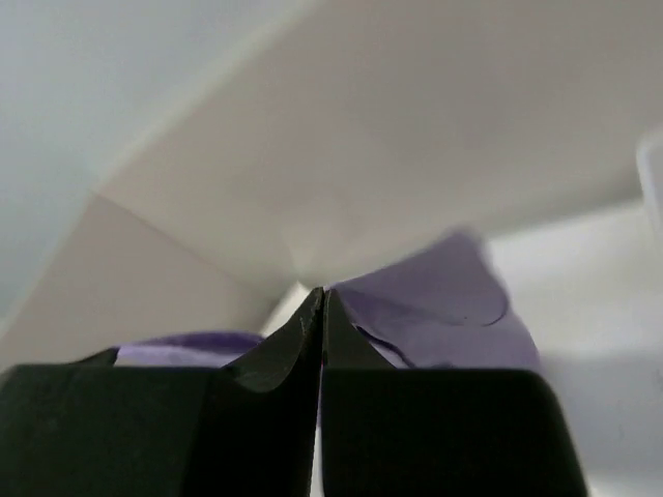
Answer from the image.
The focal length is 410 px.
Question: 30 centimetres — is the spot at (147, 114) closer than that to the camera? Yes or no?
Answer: No

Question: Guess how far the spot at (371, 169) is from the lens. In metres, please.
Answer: 0.718 metres

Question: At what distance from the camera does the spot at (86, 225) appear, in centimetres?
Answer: 84.3 centimetres

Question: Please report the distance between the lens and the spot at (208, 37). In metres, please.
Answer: 0.568 metres

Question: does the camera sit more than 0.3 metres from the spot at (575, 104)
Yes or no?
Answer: Yes

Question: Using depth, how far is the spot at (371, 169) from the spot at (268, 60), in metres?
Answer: 0.253 metres

